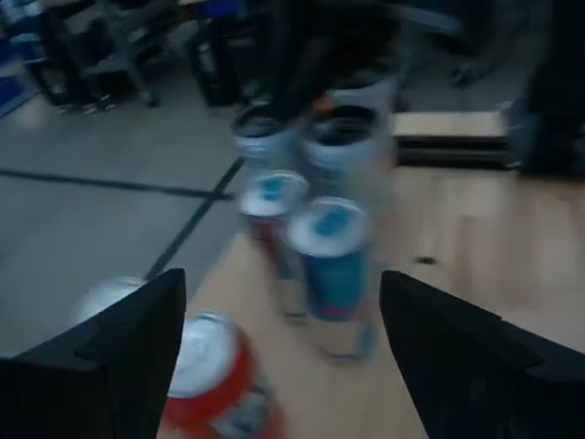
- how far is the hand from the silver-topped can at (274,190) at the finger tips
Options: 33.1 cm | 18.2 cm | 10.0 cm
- 18.2 cm
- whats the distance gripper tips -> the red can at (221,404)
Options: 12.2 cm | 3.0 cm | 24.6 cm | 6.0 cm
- 12.2 cm
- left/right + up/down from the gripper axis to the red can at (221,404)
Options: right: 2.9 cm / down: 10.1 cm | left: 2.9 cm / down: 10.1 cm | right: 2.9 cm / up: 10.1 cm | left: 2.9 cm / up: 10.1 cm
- left: 2.9 cm / down: 10.1 cm
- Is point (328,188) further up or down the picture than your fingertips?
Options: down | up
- up
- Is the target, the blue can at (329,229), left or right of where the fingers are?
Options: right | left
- right
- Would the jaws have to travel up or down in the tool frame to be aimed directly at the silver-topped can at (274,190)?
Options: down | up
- down
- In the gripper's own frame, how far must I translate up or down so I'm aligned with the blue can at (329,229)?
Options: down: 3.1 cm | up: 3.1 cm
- down: 3.1 cm
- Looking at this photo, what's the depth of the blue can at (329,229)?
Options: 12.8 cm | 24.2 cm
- 24.2 cm
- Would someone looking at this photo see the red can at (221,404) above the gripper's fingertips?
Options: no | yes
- no
